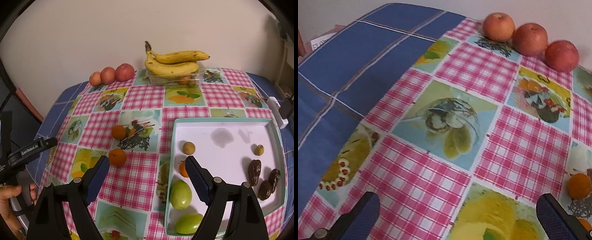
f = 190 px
- estimated 3D distance, the spot at (x=348, y=202) to the worktop seen at (x=309, y=106): 7.5 in
- distance the spot at (x=563, y=86) to the spot at (x=345, y=96): 15.8 in
- the worktop seen at (x=309, y=106) depth estimate: 10.5 in
- more distant: the spot at (x=345, y=96) or the spot at (x=310, y=181): the spot at (x=345, y=96)
- the spot at (x=563, y=86) farther than the spot at (x=471, y=115) by: 2.2 in
- depth at the spot at (x=348, y=202): 7.4 in
- distance camera to the spot at (x=417, y=177): 8.3 in
